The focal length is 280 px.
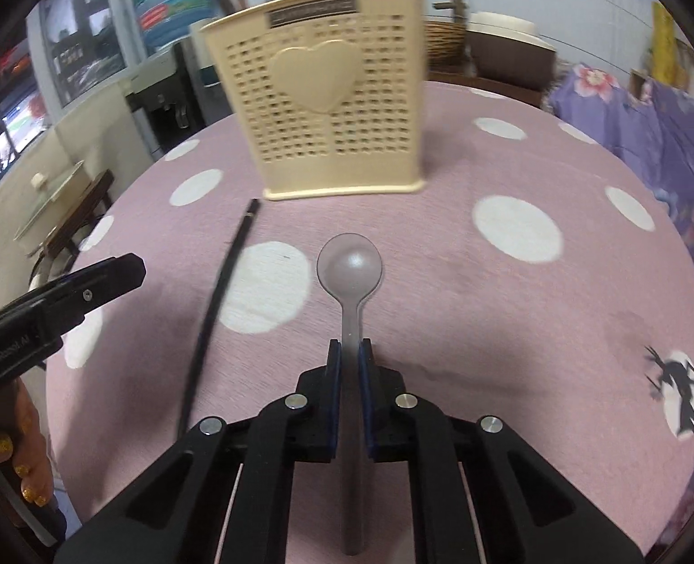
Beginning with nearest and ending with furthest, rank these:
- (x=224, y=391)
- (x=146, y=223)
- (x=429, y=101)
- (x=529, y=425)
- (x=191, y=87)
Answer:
1. (x=529, y=425)
2. (x=224, y=391)
3. (x=146, y=223)
4. (x=429, y=101)
5. (x=191, y=87)

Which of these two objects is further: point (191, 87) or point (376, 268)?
point (191, 87)

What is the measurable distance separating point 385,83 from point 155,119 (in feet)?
3.404

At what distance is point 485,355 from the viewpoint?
0.119 meters

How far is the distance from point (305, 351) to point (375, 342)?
3.5cm

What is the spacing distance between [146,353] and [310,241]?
0.137 meters

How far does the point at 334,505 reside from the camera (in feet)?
0.287

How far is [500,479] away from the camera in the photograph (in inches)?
1.71

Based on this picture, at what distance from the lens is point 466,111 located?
31.0cm

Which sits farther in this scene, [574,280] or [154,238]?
[154,238]

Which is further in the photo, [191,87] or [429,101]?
[191,87]

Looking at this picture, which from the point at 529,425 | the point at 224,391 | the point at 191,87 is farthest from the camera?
the point at 191,87

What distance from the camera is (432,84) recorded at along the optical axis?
0.415 m

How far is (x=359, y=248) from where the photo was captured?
0.510 ft

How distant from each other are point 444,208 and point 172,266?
21.4 centimetres

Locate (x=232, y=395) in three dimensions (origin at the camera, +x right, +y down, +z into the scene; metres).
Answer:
(-0.058, 0.058, 0.124)

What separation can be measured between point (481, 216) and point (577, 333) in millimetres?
104

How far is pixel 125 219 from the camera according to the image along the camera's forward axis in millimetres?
263

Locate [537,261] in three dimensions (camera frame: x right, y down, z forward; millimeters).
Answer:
(122, -13, 147)

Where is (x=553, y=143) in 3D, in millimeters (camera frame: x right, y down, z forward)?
(262, -174, 245)

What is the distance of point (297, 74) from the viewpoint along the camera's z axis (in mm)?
131

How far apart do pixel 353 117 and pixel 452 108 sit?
0.261 m

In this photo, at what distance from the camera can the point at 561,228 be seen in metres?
0.161
